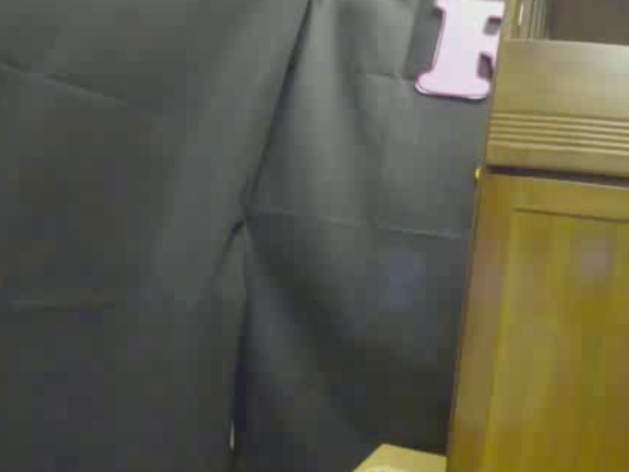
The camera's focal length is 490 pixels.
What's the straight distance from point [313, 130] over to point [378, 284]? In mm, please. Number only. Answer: 437
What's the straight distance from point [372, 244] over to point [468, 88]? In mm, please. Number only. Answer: 468
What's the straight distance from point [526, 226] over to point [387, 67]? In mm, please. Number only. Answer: 836
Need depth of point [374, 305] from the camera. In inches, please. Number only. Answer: 41.6
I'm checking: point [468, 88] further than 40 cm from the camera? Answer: yes
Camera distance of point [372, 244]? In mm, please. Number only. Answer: 1066
